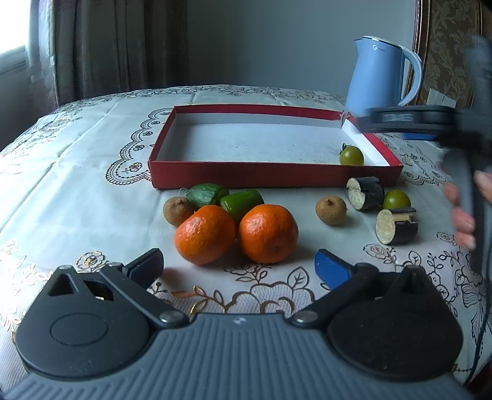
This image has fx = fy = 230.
- If I flick the dark-skinned eggplant chunk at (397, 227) sideways toward whichever left-or-right border of the image is closest, does it go right or left?
= right
- Counting pixel columns from the left edge, does the dark-skinned eggplant chunk come before the middle column?
= no
